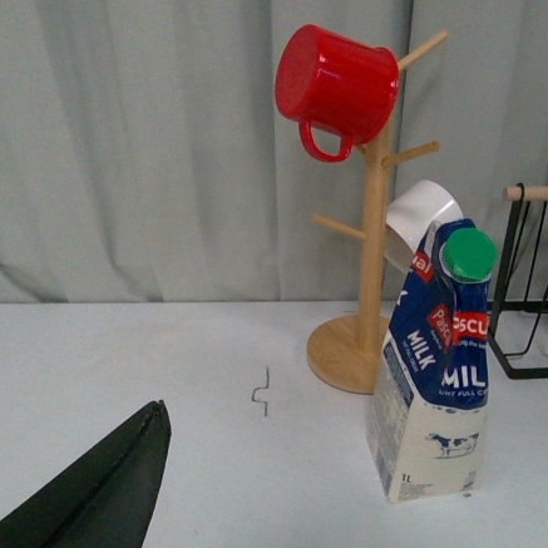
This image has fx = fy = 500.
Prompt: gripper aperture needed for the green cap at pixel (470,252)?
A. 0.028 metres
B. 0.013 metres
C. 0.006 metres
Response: A

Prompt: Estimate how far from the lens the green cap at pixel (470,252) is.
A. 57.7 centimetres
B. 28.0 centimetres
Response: B

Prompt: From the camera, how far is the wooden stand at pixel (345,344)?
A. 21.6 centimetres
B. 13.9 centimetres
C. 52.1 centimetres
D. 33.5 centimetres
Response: C

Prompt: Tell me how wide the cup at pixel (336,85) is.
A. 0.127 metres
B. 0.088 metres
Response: B

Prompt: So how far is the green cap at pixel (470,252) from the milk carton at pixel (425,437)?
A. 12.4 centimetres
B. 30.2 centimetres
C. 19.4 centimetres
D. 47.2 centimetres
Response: A

